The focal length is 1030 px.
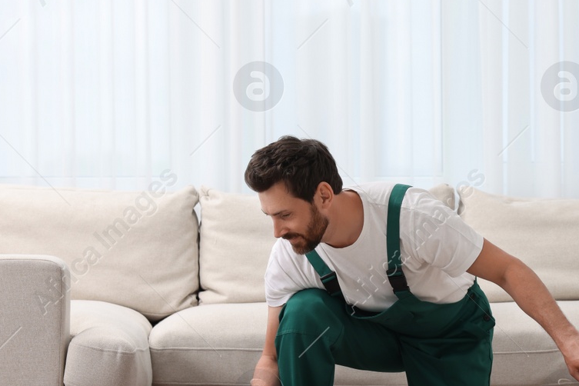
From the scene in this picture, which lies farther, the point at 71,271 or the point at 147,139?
the point at 147,139

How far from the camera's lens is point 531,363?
2378mm

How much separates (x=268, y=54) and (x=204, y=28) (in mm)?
223

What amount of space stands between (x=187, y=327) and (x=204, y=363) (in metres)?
0.10

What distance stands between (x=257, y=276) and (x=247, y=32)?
94 centimetres

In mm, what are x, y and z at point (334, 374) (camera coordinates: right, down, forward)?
(90, 368, 2083)

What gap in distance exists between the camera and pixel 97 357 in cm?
210

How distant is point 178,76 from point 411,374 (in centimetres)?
168

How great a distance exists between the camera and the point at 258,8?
3.43 meters

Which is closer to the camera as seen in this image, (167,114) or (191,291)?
(191,291)

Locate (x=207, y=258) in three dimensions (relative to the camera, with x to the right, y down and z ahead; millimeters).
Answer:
(-229, 186, 2943)

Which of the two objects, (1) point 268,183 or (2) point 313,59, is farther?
(2) point 313,59

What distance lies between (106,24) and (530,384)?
1862 millimetres

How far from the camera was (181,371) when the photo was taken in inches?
93.0

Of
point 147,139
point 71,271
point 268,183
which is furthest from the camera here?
point 147,139

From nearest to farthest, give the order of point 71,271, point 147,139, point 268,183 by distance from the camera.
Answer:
point 268,183 < point 71,271 < point 147,139

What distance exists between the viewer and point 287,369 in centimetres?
196

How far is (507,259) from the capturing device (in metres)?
1.90

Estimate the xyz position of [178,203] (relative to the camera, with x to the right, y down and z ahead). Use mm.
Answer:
(-314, 31, 2998)

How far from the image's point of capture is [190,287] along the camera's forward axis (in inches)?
115

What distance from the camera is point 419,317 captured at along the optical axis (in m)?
1.96

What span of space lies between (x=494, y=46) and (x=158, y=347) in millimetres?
1661

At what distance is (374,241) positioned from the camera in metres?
1.93
